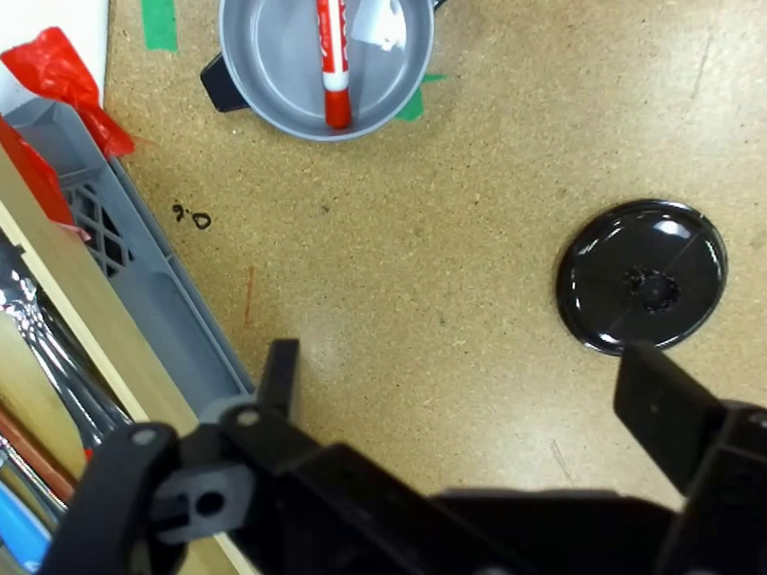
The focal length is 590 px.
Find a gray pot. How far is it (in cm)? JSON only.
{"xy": [277, 68], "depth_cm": 40.7}
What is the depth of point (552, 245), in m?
0.436
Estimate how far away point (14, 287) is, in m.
0.306
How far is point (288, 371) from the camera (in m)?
0.137
